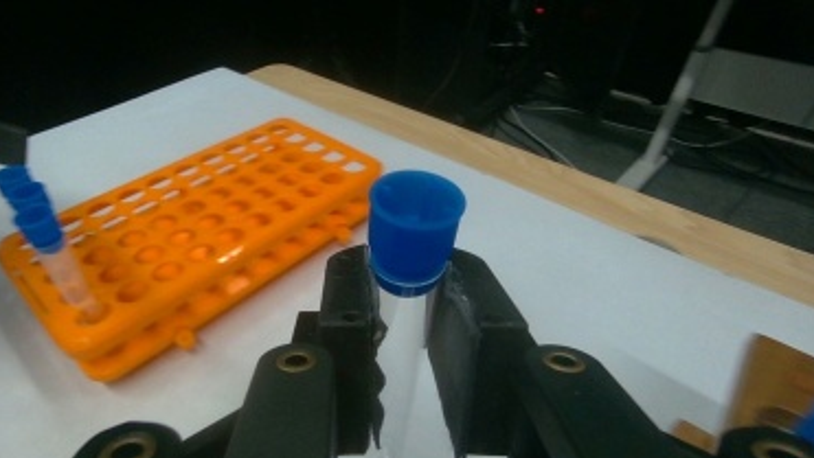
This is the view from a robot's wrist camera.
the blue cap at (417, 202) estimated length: 0.8 inches
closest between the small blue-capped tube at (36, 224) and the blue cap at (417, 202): the blue cap
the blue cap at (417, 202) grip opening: 0.5 inches
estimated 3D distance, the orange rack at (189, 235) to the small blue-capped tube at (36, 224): 4.2 inches
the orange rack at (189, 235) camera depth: 12.1 inches
